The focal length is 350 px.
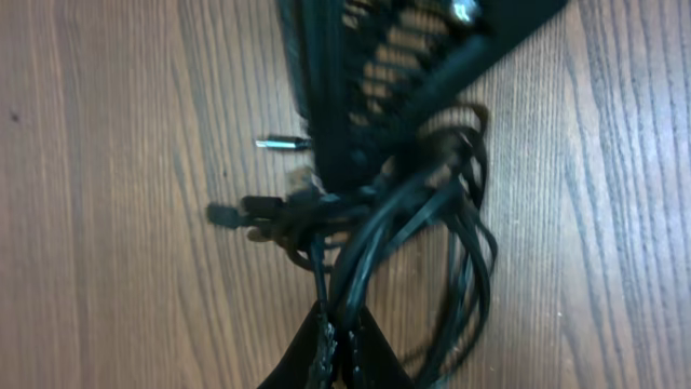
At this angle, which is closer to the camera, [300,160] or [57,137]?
[300,160]

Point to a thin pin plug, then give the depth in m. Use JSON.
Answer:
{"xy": [283, 141], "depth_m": 0.260}

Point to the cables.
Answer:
(416, 218)

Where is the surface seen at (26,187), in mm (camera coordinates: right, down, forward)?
(-271, -6, 294)

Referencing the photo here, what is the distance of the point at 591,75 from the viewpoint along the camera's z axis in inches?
8.98

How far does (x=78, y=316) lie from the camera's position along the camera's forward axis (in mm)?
291

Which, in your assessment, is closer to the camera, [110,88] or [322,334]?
[322,334]

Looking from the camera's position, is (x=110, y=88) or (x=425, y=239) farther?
(x=110, y=88)

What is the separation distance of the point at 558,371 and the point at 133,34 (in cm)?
40.1

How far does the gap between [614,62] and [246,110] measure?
254 mm

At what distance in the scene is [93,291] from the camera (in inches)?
11.35

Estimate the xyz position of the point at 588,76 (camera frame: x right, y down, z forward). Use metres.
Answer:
(0.160, -0.078, 0.228)

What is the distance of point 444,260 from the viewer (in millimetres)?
246

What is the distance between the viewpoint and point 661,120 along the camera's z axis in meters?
0.223

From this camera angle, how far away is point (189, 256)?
0.900 feet

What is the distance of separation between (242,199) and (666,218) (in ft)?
0.950

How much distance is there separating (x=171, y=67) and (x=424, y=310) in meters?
0.265

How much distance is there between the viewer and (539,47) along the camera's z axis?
0.232 metres

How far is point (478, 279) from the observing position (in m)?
0.242
